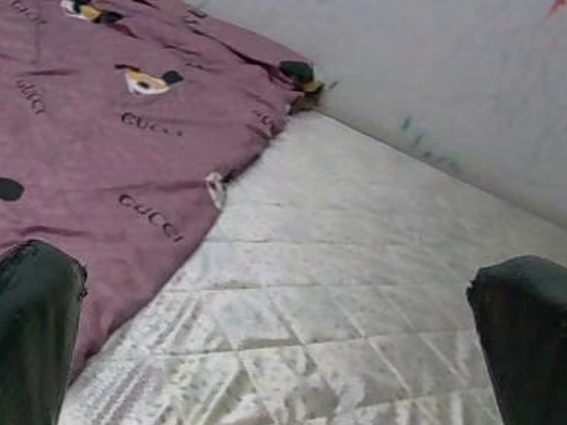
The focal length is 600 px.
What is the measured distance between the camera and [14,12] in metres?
1.06

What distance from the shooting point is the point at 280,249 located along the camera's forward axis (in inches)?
32.14

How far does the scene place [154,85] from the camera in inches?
40.70

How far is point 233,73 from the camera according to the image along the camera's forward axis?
3.904 ft

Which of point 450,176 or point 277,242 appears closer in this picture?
point 277,242

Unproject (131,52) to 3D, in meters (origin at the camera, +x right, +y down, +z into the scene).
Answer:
(-0.281, -0.292, 1.109)

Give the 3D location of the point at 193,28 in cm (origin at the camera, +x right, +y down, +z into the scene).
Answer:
(-18.7, -37.5, 125.4)

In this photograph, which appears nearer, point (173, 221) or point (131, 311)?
point (131, 311)

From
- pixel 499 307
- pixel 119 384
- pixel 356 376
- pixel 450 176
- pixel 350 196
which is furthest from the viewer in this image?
pixel 450 176

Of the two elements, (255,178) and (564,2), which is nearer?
(255,178)

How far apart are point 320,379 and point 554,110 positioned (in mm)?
884

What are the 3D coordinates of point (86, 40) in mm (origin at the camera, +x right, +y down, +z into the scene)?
(-355, -308, 1081)

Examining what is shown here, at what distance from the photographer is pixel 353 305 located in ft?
2.54

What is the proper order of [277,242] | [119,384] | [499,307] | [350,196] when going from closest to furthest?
[499,307] < [119,384] < [277,242] < [350,196]

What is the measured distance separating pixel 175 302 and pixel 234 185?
1.007ft

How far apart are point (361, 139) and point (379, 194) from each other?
0.23 meters

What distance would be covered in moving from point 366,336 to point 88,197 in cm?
37.1

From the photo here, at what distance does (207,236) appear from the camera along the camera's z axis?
774 mm

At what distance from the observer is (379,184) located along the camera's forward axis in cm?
113.2

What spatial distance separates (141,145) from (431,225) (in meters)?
0.51

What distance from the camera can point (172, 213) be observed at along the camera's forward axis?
751 mm

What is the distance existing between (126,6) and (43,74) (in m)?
0.37

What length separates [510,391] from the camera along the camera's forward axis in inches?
3.73
